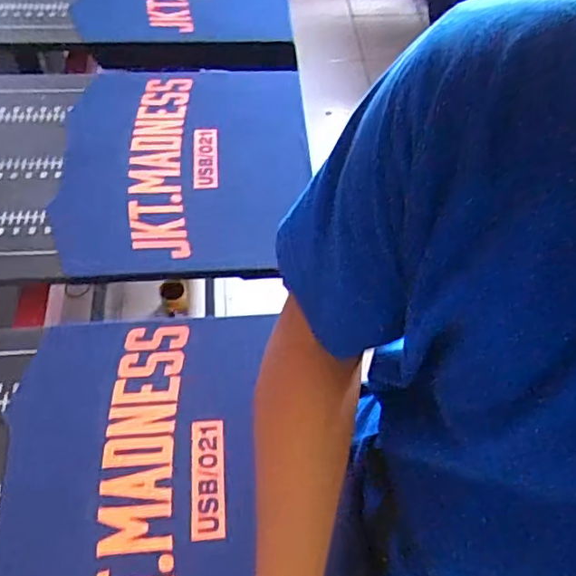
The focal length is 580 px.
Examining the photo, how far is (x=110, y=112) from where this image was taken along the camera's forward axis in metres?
0.923

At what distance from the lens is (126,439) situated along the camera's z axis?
62.6cm

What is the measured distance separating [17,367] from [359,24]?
2.439 metres

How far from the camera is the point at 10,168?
84.5cm

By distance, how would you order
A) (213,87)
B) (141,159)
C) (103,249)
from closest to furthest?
(103,249) < (141,159) < (213,87)

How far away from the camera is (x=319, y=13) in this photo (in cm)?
243.9

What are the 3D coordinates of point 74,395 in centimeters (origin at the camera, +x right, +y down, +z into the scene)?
(-23.9, 12.1, 65.5)

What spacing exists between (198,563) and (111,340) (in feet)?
0.882

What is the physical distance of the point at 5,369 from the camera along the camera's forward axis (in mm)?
666

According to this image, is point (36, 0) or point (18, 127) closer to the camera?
point (18, 127)

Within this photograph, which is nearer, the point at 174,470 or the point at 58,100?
the point at 174,470

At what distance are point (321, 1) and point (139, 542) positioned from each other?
237.4 centimetres

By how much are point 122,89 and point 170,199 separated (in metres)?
0.266

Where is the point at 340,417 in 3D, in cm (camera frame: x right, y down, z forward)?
(3.9, 9.6, 43.0)

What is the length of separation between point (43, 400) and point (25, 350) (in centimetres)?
7.0

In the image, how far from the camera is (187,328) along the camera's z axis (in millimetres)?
702

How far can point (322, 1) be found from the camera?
2432mm

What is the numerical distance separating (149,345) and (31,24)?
2.319ft

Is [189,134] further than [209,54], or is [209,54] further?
[209,54]

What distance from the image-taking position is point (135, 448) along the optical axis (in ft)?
2.034

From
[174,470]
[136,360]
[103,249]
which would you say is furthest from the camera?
[103,249]

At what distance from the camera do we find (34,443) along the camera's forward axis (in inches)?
24.49

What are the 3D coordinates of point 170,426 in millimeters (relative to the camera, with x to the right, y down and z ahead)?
(-128, 151, 636)
